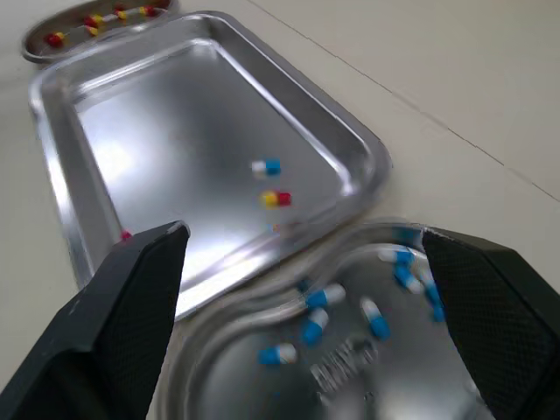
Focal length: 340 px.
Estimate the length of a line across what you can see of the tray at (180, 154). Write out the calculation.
True span ≈ 21.1 cm
Edge pixels: (62, 222), (309, 81)
Apparent span = √((309 − 62)² + (222 − 81)²) = 284 px
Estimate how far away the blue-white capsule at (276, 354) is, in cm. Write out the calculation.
True span ≈ 2.1 cm
Edge pixels: (258, 356), (296, 352)
Apparent span = √((296 − 258)² + (356 − 352)²) = 38 px
Distance from the camera = focal length × true span ÷ apparent span = 340 × 2.1 ÷ 38 = 18.8 cm
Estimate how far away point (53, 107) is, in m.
0.315
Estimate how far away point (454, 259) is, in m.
0.085
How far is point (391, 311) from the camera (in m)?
0.191
